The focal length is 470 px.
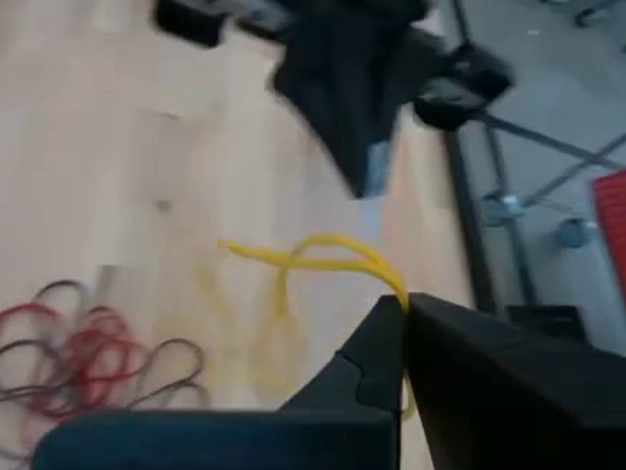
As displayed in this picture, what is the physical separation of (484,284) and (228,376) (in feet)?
0.93

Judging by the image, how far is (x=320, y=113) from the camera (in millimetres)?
215

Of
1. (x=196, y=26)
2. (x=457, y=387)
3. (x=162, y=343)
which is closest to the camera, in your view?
(x=457, y=387)

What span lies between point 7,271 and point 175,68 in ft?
0.79

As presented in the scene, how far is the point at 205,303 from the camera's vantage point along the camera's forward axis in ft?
1.23

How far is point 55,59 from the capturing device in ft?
1.37

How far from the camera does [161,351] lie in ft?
1.14

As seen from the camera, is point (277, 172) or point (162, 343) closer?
point (162, 343)

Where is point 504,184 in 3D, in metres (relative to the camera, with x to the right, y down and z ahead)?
(0.764, -0.202, 1.776)

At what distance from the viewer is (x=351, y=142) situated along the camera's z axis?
0.20 m

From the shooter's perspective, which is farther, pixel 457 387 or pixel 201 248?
pixel 201 248

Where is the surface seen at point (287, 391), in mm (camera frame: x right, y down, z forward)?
(-19, 124, 369)

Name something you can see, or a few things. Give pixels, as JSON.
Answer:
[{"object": "yellow rubber band", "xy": [313, 258]}]

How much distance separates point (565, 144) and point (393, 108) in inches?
89.82

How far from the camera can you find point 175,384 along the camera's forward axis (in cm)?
34.1

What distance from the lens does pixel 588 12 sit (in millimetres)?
2853

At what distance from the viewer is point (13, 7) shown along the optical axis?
0.42 metres

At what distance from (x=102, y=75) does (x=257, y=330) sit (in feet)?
0.87
